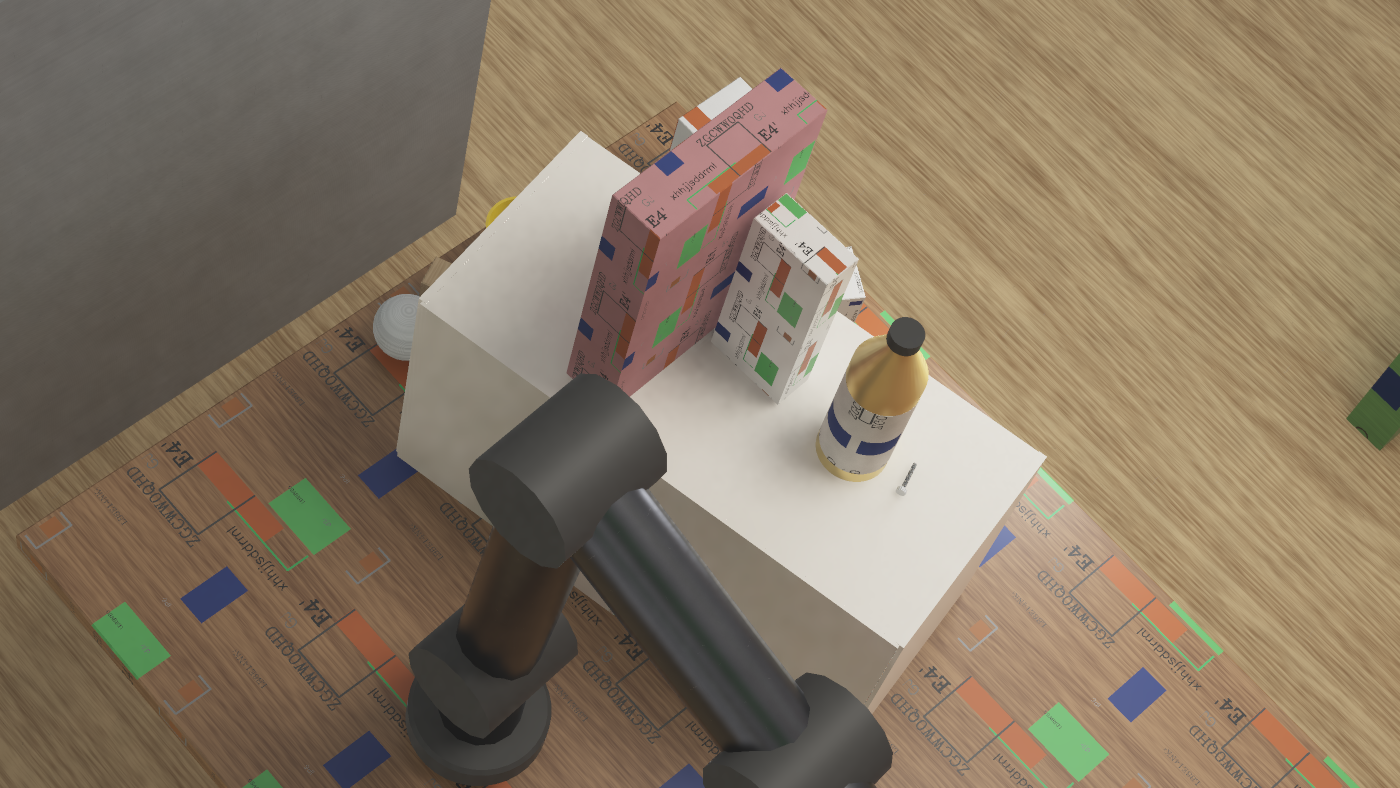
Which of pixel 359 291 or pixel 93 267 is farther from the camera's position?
pixel 359 291

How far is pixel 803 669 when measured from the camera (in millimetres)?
2326

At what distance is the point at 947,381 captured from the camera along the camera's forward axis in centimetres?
268.1

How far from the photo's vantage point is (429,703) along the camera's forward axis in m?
2.372

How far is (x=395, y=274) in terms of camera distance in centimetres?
335.0

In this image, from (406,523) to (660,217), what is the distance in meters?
0.602

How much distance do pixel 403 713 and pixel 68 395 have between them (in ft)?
2.651

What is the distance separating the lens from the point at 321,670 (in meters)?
2.407

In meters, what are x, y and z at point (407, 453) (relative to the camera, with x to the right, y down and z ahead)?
(-0.286, 0.058, 2.511)

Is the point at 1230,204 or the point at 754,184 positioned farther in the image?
the point at 1230,204

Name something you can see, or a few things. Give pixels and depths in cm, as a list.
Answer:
- bottle [874, 402]: 214.6 cm

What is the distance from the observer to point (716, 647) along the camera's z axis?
1.937 metres

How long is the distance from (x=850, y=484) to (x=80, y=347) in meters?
1.077

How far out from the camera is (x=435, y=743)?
92.67 inches

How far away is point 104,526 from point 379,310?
1.121 ft

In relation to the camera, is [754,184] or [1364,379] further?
[1364,379]

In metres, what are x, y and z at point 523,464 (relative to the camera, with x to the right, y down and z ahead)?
(-0.129, 0.051, 1.872)

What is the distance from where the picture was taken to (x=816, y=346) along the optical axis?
7.351ft
